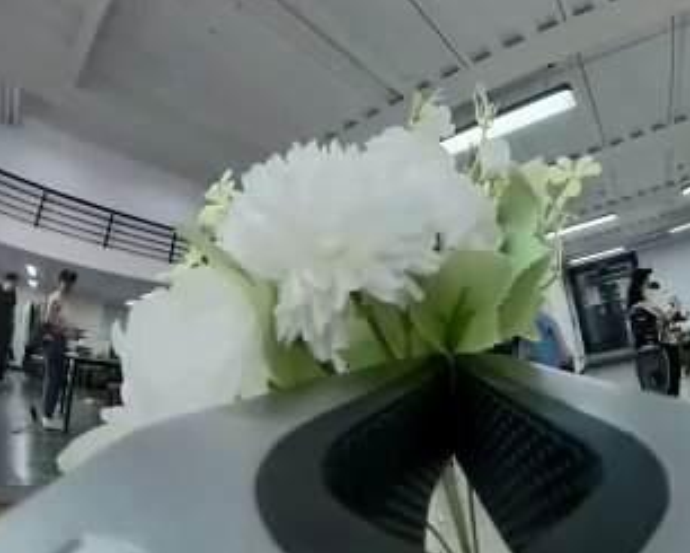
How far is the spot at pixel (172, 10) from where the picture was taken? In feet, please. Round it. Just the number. 5
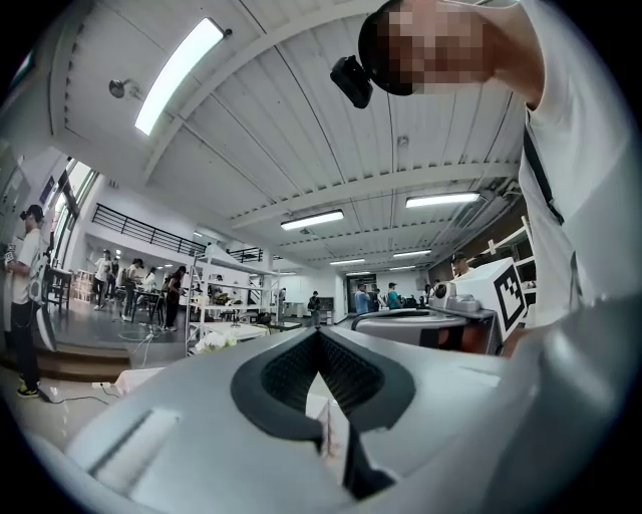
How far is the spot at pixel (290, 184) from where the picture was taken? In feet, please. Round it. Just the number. 7
